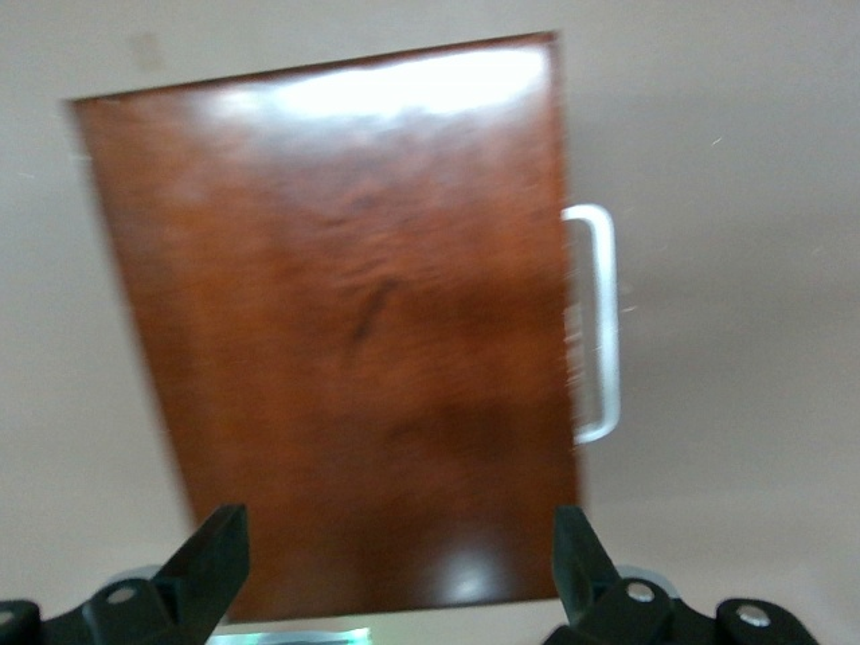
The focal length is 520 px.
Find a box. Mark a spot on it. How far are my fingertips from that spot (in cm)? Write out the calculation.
Where the fingertips would meet: pixel (401, 525), depth ≈ 16.4 cm
Box: pixel (351, 336), depth ≈ 30.1 cm
Forward = object depth − fingertip depth = 30.1 − 16.4 = 13.7 cm
Right of the fingertips ≈ -3.7 cm
Down from the fingertips ≈ -5.7 cm
Distance = √(forward² + right² + down²) = √(13.7² + (-3.7)² + (-5.7)²) = 15.3 cm
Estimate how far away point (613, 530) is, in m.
0.572
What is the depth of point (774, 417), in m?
0.529
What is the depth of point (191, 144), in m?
0.274
